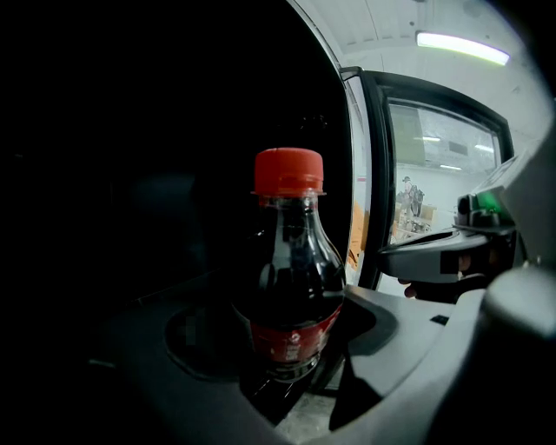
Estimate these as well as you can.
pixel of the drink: (x=291, y=278)
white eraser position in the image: No white eraser in this image.
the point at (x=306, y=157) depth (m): 0.078
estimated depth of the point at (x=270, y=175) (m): 0.082
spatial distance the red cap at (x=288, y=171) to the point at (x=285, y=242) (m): 0.046
